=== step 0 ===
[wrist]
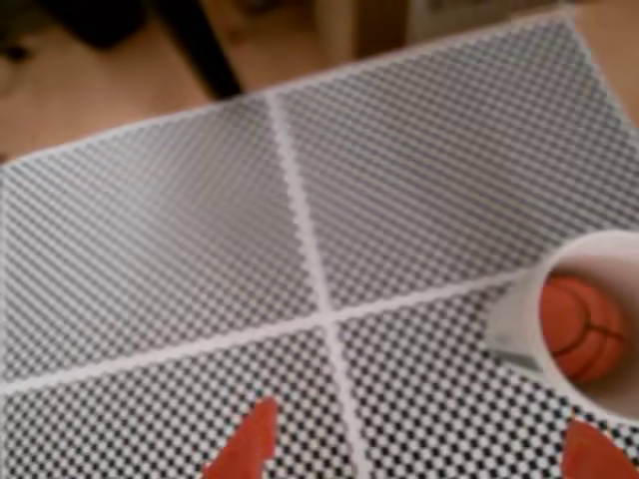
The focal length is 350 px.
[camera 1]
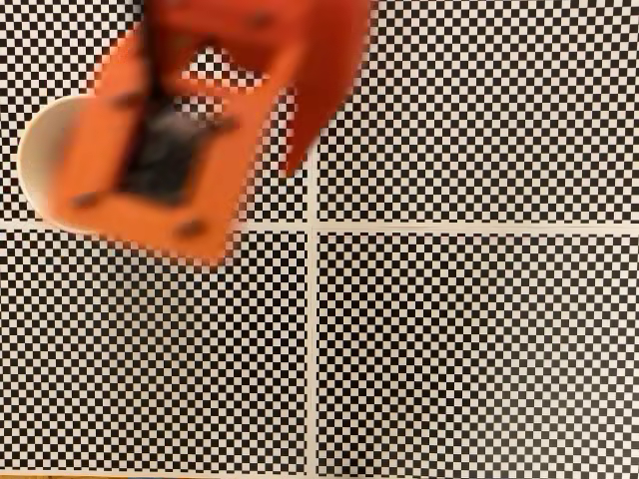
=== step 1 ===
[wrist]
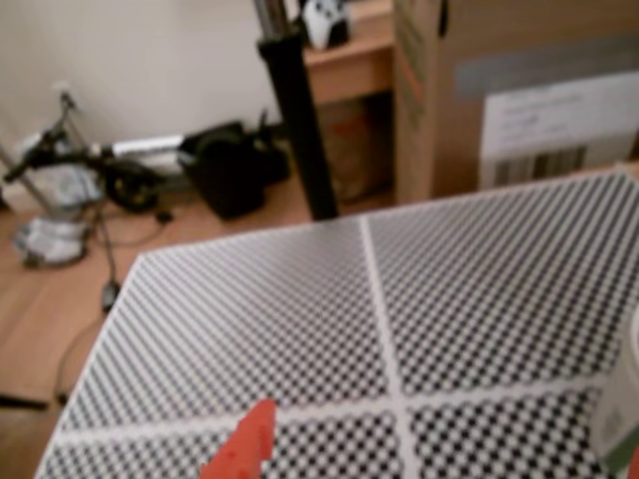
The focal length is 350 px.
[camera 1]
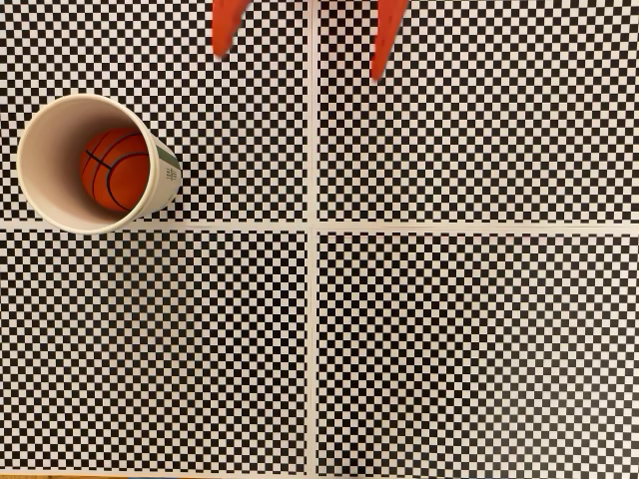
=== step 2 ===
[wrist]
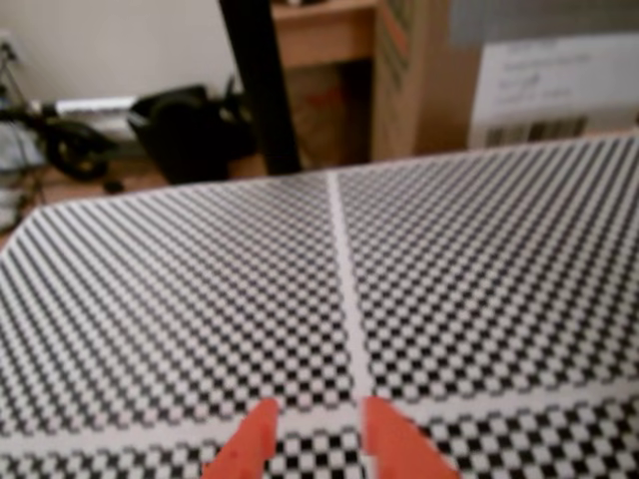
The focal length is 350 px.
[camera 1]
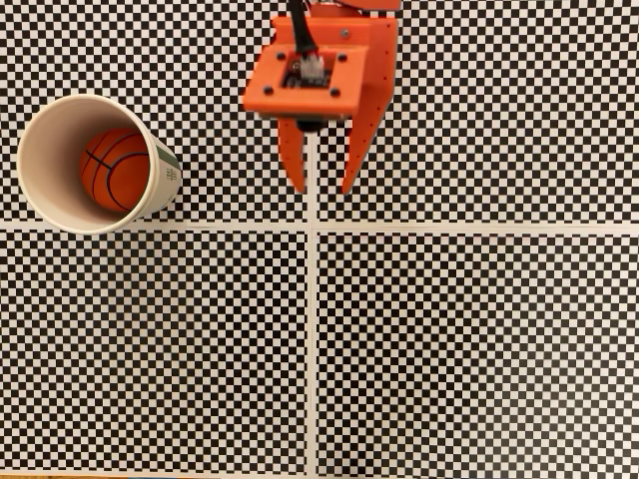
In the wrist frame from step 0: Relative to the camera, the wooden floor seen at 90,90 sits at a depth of 97.3 centimetres.
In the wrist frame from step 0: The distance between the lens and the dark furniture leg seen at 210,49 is 28.1 centimetres.
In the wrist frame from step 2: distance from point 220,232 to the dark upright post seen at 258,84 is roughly 11.4 centimetres
